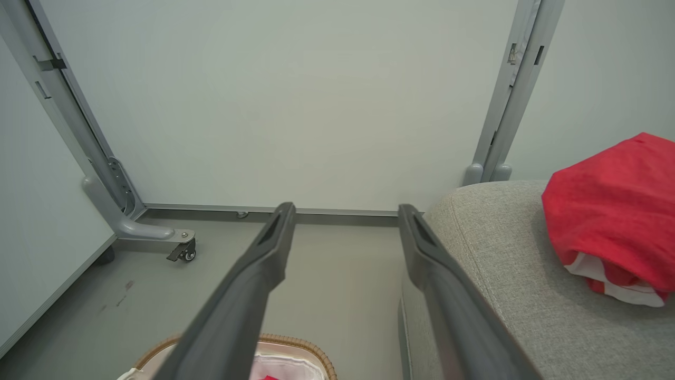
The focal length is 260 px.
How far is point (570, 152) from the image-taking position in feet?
1.940

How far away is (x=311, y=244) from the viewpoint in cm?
73.6

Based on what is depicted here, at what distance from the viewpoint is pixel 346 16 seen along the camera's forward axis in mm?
481

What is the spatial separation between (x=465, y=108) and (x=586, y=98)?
0.250 meters

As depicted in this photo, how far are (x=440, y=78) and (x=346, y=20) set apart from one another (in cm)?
22.2

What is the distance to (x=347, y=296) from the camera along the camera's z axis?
598mm

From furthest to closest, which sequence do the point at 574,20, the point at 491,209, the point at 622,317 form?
the point at 574,20
the point at 491,209
the point at 622,317

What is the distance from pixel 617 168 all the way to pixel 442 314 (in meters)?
0.279

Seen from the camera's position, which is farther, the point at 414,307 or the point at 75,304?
the point at 75,304

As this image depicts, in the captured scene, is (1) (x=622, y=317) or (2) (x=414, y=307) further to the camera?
(2) (x=414, y=307)

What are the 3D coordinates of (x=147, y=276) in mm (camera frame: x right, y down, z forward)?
(-492, 226, 656)

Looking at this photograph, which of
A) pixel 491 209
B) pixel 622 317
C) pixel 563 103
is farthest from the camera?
pixel 563 103

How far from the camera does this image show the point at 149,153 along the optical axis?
0.678 m

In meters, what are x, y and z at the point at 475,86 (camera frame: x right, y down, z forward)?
(0.291, -0.217, 0.536)

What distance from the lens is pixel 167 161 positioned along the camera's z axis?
689 millimetres

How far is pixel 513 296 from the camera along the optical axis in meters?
0.230

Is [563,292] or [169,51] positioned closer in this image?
[563,292]

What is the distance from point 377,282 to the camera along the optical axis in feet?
2.050

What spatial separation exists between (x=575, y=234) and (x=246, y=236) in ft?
2.424

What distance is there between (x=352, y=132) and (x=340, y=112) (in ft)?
0.184

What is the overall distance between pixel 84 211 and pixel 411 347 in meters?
0.750

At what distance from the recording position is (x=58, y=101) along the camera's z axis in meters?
0.553

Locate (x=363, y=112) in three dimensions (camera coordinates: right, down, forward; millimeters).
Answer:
(61, -173, 583)
